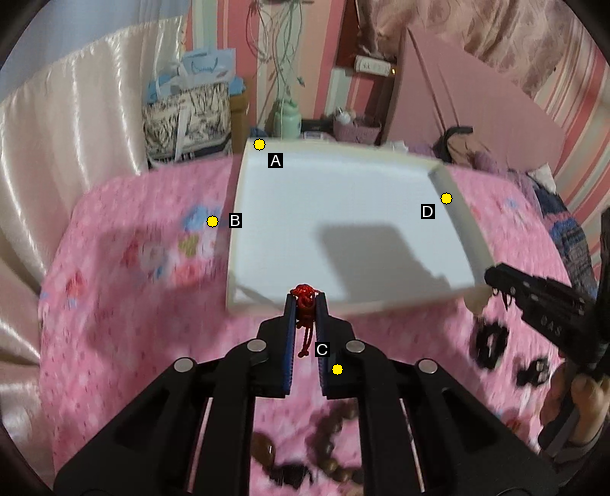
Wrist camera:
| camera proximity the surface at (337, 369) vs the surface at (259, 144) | surface at (337, 369) |
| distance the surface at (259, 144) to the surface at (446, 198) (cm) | 30.8 |
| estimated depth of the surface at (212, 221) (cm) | 25.2 |
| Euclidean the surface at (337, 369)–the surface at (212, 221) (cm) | 22.6 |
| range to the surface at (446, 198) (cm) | 33.8 |
